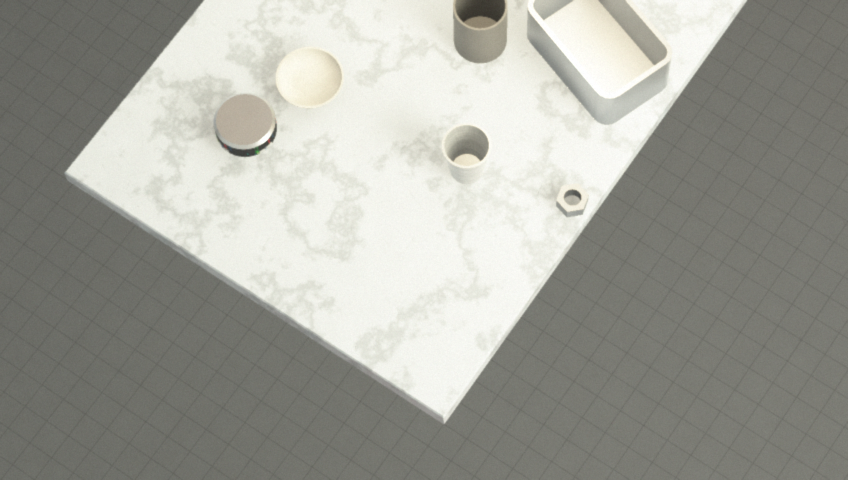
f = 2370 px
Find the distance between the cup at x=466, y=152 and the bin at x=601, y=53. Use meters. Return JSON.
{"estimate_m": 0.24}
Find the distance between the nut at x=575, y=192 and the camera. Use meters. Return JSON.
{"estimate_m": 3.21}
In this picture, how far from the camera is the can at x=245, y=124? Use meters. Return JSON.
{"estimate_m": 3.23}
How far away from the viewer does the cup at x=466, y=152 sit? Use meters. Return JSON.
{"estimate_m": 3.24}
Tell me which of point x=810, y=134 and point x=384, y=287 sits nearer to the lens. Return JSON.
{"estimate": "point x=384, y=287"}
